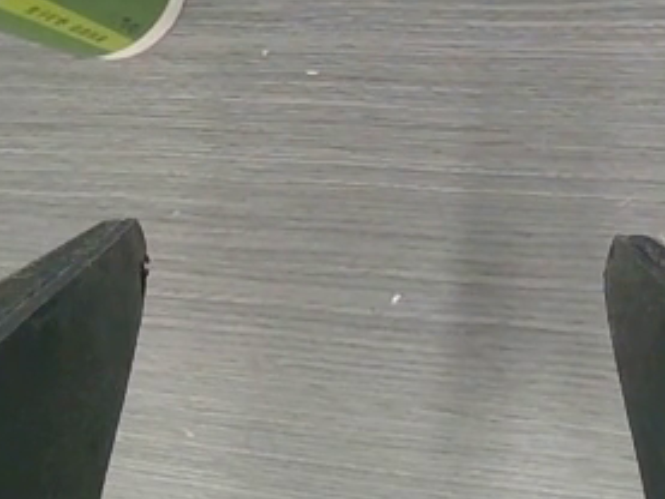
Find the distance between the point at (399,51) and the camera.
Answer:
approx. 342 mm
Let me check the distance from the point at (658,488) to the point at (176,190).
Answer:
approx. 267 mm
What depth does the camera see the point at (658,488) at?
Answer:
approx. 125 mm
